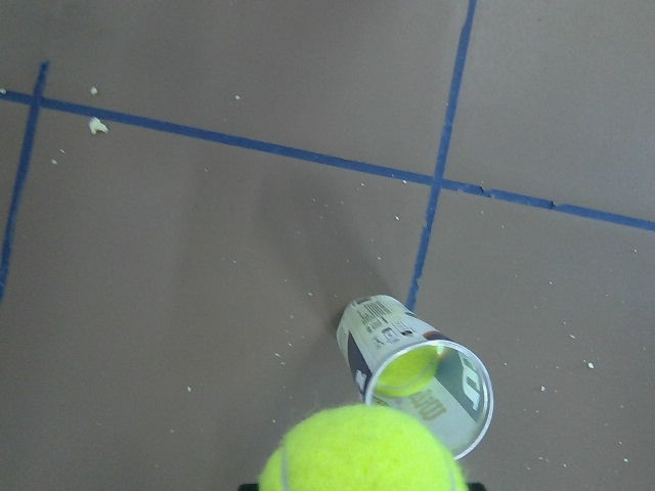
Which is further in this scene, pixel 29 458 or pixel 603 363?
pixel 603 363

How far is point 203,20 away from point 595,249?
45.0 cm

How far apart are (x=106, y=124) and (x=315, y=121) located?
19.2 cm

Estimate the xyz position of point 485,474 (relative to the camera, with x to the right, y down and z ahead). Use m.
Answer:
(0.164, 0.235, 0.492)

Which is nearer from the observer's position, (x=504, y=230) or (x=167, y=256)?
(x=167, y=256)

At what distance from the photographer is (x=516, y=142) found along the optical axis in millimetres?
477

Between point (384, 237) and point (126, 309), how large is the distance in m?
0.26

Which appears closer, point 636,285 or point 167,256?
point 167,256

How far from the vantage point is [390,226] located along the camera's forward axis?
1.538ft

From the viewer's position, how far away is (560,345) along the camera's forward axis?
493mm

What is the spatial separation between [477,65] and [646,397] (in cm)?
39.3

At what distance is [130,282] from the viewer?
1.468ft

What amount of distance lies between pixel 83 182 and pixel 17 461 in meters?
0.27

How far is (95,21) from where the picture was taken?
0.43m

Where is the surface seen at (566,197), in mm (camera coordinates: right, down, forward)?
(243, -51, 484)

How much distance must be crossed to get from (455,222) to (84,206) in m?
0.36

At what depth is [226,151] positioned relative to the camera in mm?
448

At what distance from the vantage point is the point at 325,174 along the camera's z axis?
1.506 ft

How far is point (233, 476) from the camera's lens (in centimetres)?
46.8

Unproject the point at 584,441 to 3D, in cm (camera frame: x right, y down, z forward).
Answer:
(27.2, 20.5, 50.0)

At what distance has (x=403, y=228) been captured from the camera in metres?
0.47
